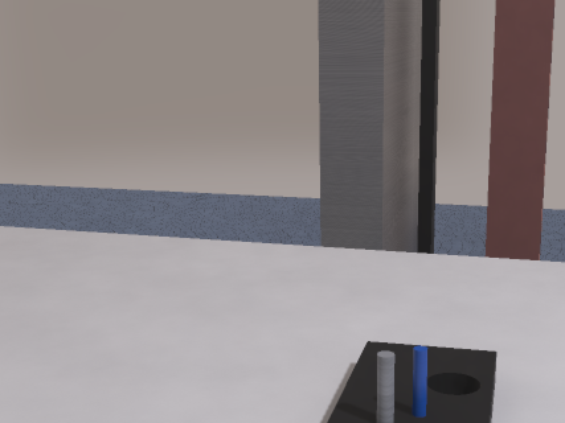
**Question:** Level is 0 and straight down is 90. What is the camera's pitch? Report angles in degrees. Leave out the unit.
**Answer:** 13

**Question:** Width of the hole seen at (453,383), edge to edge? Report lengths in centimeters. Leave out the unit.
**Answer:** 2.3

